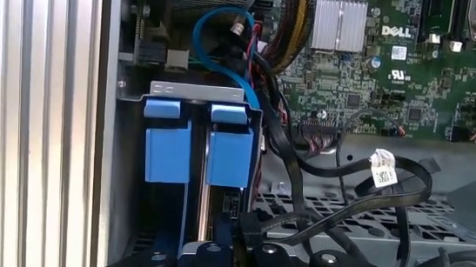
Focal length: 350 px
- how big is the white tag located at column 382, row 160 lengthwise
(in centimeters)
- Best guess, 2.1 centimetres.
